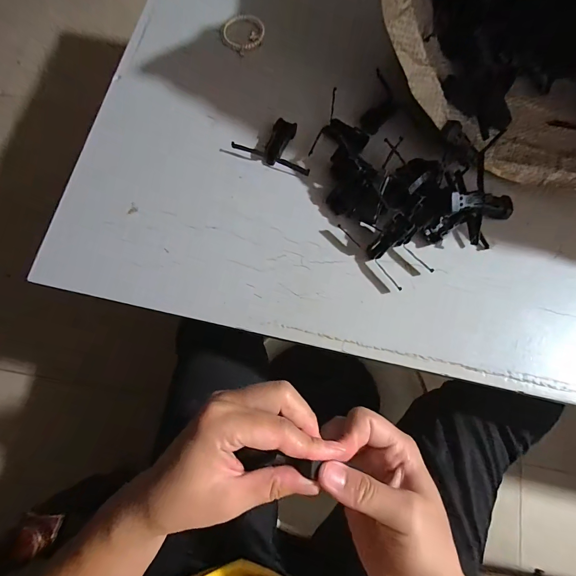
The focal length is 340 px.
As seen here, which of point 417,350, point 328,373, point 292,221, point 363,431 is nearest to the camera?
point 363,431

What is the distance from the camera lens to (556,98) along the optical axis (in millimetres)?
365

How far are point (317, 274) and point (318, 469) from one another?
0.577 ft

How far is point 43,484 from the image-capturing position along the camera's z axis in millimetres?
537

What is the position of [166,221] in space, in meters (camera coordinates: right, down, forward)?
(-0.121, -0.066, 0.344)

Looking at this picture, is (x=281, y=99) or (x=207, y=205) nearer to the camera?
(x=207, y=205)

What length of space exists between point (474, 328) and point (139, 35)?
0.483 m

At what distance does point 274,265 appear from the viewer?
327 millimetres

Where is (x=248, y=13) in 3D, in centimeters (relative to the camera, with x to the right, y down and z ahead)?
(-4.6, -32.2, 41.0)

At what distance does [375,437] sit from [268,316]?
0.143 metres

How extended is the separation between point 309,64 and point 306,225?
230 millimetres

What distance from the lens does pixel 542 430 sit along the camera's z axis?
41.9 cm

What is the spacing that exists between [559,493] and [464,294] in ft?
3.038

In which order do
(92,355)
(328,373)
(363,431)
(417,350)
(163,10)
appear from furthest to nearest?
(328,373) > (92,355) > (163,10) > (417,350) > (363,431)

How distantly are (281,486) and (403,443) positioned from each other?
84mm

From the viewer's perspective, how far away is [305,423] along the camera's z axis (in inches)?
8.13

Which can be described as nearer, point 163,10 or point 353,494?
point 353,494

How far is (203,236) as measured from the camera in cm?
33.9

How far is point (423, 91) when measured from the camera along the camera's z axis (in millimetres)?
312

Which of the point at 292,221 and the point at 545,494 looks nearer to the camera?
the point at 292,221

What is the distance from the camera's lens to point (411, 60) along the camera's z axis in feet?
0.983

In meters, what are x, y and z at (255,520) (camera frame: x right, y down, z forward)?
(-0.037, 0.274, 0.389)

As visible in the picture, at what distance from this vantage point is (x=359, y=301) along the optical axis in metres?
0.318
